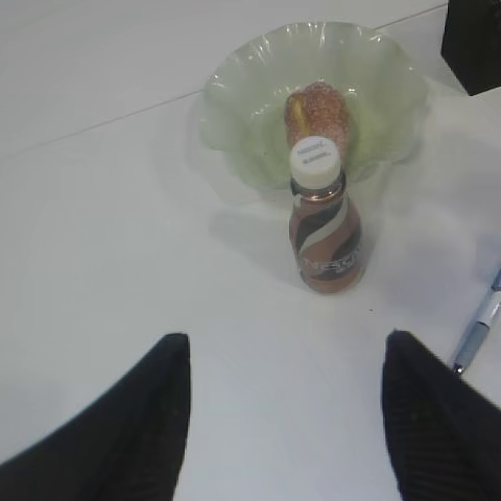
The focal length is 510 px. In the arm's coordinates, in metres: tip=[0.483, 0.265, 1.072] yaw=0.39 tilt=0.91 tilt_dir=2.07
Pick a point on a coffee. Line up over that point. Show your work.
Coffee: pixel (326, 224)
Spot straight below the gripper: (336, 486)
Gap right in the image ~ 0.005 m
Gap up in the image ~ 0.154 m
Image right, in the arm's axes = (cos(yaw), sin(yaw)) = (cos(0.39), sin(0.39)) = (0.925, 0.380)
Image up, in the arm's axes = (-sin(yaw), cos(yaw)) = (-0.380, 0.925)
Move = gap right * image right + gap up * image up = 0.005 * (0.925, 0.380) + 0.154 * (-0.380, 0.925) = (-0.054, 0.144) m
Goal = tip + move = (0.483, 0.265) + (-0.054, 0.144) = (0.429, 0.409) m
Length of the move = sqrt((-0.054)**2 + 0.144**2) = 0.154 m
Lined up before moving (within 0.02 m)? 0.154 >= 0.02, so no
